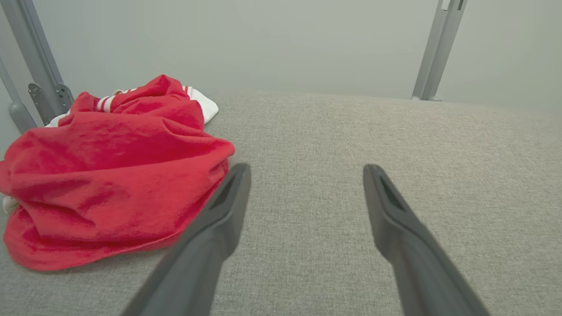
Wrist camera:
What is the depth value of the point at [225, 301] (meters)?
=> 0.174 m.
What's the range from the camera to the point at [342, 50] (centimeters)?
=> Around 67.8 cm.
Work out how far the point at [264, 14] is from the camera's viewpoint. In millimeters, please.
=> Approximately 633 mm.
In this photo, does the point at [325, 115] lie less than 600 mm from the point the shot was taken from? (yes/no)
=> Yes
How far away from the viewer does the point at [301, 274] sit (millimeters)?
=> It's 186 mm away.
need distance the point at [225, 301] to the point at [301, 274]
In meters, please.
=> Looks like 0.050 m.
